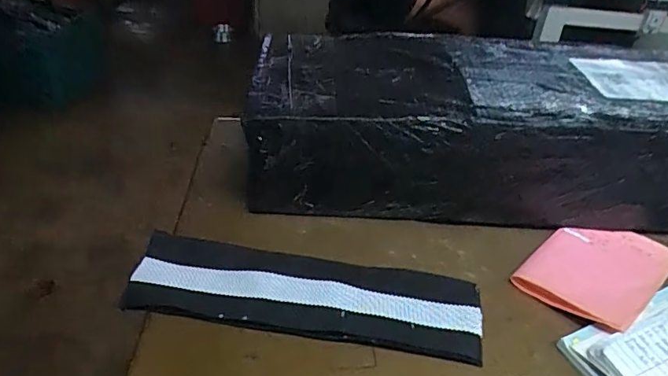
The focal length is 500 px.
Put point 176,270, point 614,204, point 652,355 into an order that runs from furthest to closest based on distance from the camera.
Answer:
point 614,204 → point 176,270 → point 652,355

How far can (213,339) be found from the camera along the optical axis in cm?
38.4

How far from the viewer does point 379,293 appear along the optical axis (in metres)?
0.418

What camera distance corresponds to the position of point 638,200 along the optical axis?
488 millimetres

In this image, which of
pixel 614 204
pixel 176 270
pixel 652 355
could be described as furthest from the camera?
pixel 614 204

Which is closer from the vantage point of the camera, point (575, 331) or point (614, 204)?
point (575, 331)

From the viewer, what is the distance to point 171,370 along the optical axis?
14.18 inches

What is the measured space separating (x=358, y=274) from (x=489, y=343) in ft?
0.386

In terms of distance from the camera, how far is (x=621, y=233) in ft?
1.678

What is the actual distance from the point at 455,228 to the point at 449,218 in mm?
15

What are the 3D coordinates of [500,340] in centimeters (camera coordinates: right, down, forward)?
(13.3, 12.2, 40.1)

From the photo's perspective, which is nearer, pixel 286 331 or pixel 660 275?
pixel 286 331

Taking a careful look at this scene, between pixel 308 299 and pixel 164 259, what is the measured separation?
0.135m

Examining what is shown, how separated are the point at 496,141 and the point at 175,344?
0.313 metres

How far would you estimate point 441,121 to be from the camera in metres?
0.434

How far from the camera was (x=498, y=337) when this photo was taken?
0.403 metres

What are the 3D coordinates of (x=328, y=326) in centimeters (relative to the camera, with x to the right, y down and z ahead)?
(-0.4, 10.8, 39.6)

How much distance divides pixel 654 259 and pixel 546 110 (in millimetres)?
182

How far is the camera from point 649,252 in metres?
0.488

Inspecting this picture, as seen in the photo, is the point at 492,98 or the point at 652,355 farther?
the point at 492,98

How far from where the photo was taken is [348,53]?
0.529 metres

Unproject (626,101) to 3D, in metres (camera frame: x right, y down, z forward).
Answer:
(0.279, -0.083, 0.474)

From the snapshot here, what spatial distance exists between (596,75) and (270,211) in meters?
0.367
